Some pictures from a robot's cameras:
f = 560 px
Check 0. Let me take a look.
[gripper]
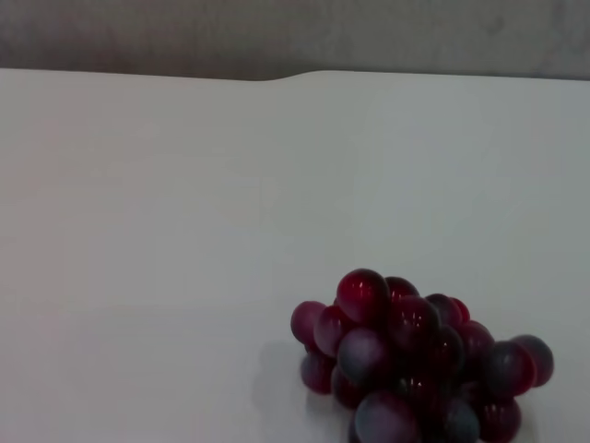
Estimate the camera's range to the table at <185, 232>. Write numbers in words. thirty-one centimetres
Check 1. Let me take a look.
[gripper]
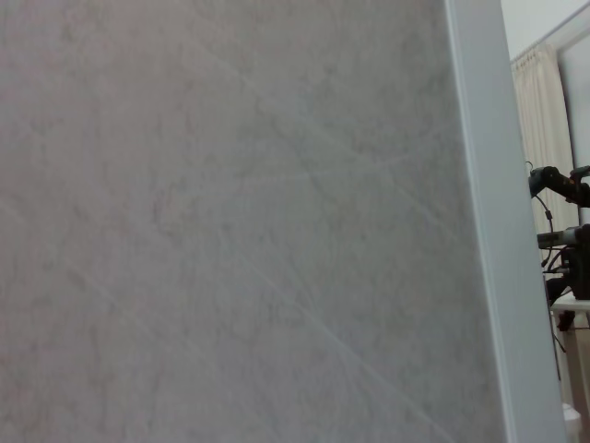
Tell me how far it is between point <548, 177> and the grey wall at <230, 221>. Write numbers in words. one hundred fifty-two centimetres
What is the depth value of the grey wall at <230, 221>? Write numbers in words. fifty-three centimetres
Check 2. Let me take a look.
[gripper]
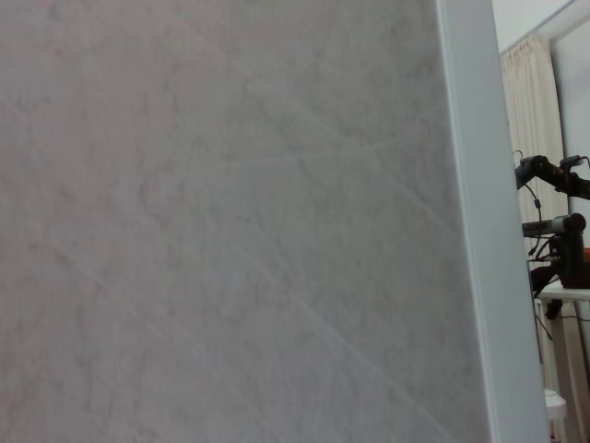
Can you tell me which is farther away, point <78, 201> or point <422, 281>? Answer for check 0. point <78, 201>
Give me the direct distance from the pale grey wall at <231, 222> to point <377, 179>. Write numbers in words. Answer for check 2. fifteen centimetres
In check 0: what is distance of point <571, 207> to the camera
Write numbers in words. thirty-two centimetres
